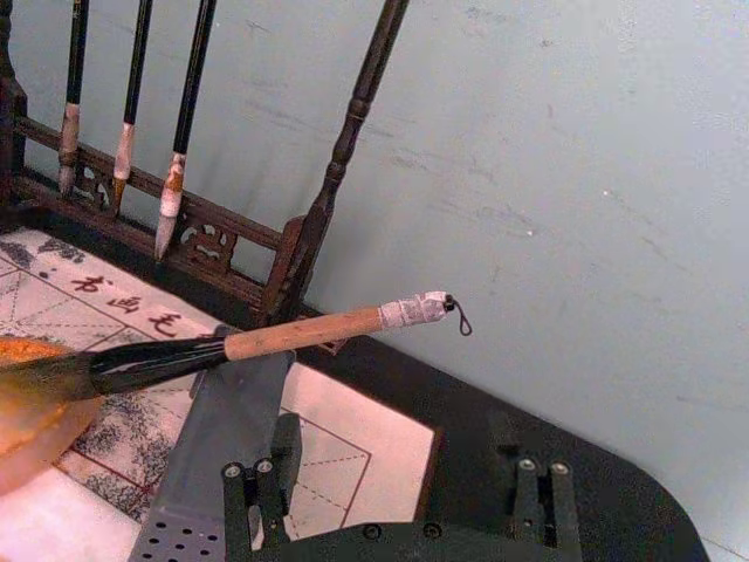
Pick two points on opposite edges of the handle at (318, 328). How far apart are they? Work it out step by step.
True size ≈ 11.6 cm
Opposite edges: (225, 347), (445, 304)
Apparent size = √((445 - 225)² + (347 - 304)²) = 224 px
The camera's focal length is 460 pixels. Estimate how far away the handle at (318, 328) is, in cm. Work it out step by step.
Depth = focal length × true size / apparent size = 460 × 11.6 / 224 = 23.8 cm
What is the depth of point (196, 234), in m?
0.332
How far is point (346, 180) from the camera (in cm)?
41.1
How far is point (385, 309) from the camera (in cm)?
22.4
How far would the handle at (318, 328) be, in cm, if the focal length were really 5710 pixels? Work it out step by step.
Depth = focal length × true size / apparent size = 5710 × 11.6 / 224 = 295.7 cm
